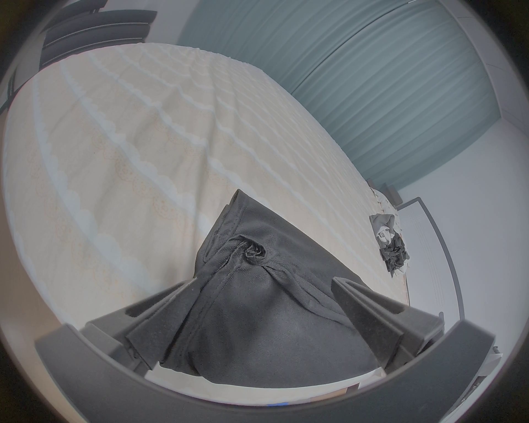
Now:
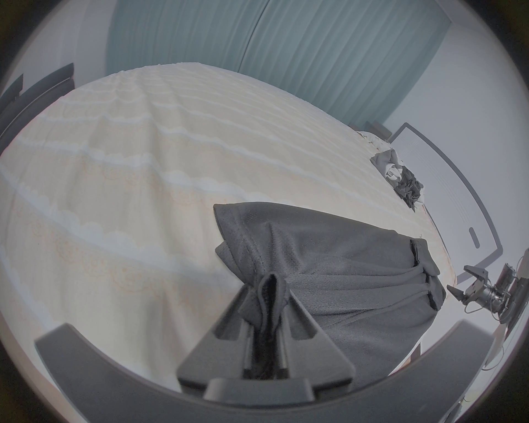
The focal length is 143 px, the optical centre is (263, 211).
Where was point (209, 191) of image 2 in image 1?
[234, 183]
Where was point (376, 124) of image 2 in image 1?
[392, 188]
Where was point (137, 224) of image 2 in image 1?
[183, 180]
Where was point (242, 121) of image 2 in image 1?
[275, 143]
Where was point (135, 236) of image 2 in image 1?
[178, 186]
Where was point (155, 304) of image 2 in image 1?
[173, 231]
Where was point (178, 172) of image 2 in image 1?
[219, 161]
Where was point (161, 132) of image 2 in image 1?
[216, 126]
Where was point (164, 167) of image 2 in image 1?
[211, 153]
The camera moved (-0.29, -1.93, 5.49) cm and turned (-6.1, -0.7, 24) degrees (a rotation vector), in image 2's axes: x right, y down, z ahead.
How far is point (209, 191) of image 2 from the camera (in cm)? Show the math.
In image 1: (234, 183)
Lens distortion: small
Corrected for the turn = (234, 183) rotated by (6.1, 0.7, -24) degrees = (223, 182)
Disparity in x = 223 - 209 = 14 px
Pixels from centre = 223 - 263 = -40 px
Depth = (focal length · move right - pixels from centre · move ahead) / disparity = (143 · (-0.29) - (-40) · 5.49) / 14 = (-41.47 - (-219.6)) / 14 = 178.13 / 14 = 12.7 cm
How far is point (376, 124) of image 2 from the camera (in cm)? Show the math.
In image 1: (392, 188)
Lens distortion: too large to triangulate
Depth ≈ 127.4 cm
